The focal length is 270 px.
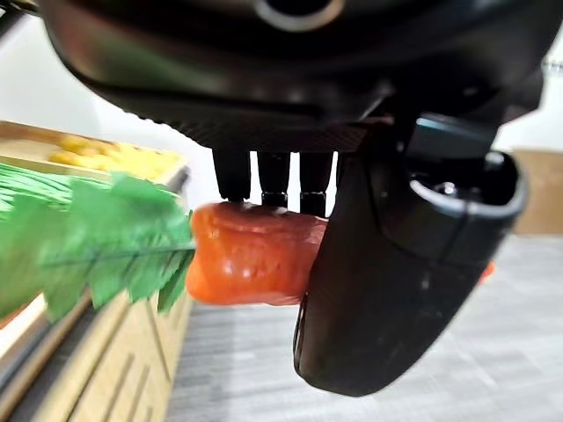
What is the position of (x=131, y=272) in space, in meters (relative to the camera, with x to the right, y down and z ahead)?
(-0.058, 0.018, 0.094)

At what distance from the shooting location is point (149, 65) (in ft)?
0.155

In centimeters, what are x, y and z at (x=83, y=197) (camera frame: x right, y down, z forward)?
(-6.5, -0.8, 8.2)

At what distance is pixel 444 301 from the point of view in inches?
2.52

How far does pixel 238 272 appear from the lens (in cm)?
9.6

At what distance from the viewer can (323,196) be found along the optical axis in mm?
147

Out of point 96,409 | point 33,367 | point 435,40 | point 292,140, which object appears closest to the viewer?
point 435,40

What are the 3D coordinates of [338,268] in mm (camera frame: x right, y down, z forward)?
(11, 12, 71)

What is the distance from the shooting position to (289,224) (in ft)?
0.344

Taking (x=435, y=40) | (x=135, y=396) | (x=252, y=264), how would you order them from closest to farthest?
(x=435, y=40) < (x=252, y=264) < (x=135, y=396)

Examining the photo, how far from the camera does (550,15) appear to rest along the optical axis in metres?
0.039

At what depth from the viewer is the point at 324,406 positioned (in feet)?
2.678

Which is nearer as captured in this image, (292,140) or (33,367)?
(292,140)

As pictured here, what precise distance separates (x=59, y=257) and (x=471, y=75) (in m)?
0.112

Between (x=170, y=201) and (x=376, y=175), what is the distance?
0.081 metres

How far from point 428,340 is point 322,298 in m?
0.030

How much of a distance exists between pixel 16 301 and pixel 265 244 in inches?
2.91

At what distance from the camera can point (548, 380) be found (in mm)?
923

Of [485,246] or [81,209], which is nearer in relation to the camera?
[485,246]

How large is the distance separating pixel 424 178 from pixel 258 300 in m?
0.070

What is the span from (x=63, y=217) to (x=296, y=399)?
0.933 metres

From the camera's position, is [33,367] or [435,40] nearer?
[435,40]

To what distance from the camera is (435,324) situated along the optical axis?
0.225 ft
